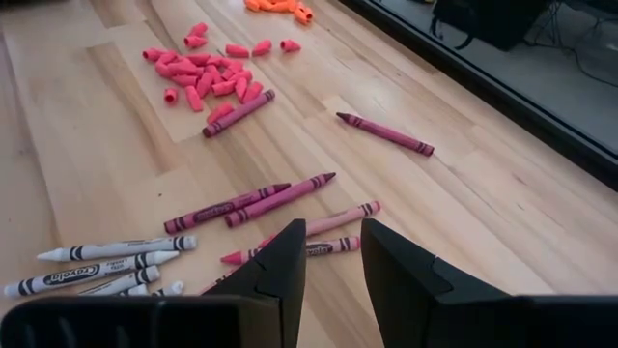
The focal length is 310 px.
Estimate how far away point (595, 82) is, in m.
1.85
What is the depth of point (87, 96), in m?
0.28
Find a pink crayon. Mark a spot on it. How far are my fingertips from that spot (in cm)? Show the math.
Where the fingertips would meet: at (338, 229), depth ≈ 10.9 cm
Pink crayon: at (198, 217), depth ≈ 21.1 cm
Ahead = object depth − fingertip depth = 21.1 − 10.9 = 10.2 cm
Right of the fingertips ≈ -8.4 cm
Down from the fingertips ≈ 0.9 cm
Distance = √(ahead² + right² + down²) = √(10.2² + (-8.4)² + 0.9²) = 13.2 cm
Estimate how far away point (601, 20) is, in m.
2.23
